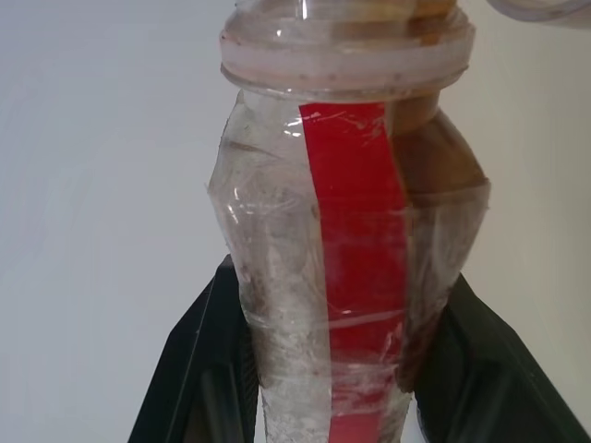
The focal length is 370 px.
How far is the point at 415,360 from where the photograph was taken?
0.070m

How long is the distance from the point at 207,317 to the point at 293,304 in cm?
1.6

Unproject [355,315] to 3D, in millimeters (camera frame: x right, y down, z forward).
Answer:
(10, 16, 62)

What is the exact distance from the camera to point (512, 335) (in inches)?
2.51

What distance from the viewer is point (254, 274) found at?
0.063m

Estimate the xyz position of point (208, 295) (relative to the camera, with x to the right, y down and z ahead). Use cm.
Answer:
(-1.7, 1.4, 6.9)

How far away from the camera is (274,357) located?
0.224 ft

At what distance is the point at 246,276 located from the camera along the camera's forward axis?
0.211 feet

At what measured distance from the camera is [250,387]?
70 mm

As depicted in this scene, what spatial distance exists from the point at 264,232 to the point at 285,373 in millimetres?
29

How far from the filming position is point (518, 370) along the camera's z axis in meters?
0.061

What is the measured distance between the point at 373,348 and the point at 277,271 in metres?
0.023

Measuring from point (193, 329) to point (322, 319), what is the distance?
0.023 metres

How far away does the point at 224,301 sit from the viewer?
67 mm

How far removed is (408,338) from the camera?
66 millimetres

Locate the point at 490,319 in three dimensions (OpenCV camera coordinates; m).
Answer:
(0.034, 0.017, 0.064)
